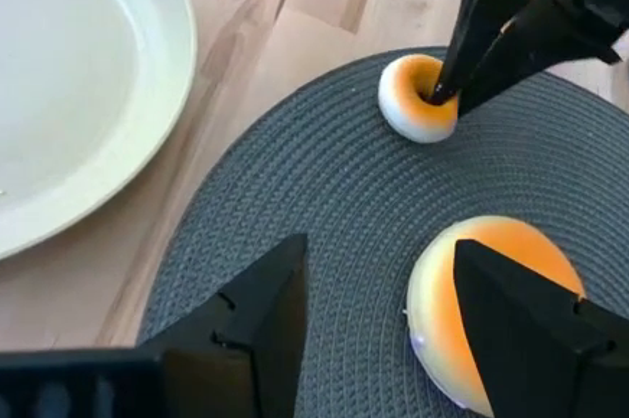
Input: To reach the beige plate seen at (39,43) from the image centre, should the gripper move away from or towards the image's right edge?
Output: Away from.
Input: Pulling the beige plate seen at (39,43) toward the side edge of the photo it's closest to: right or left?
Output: Left.
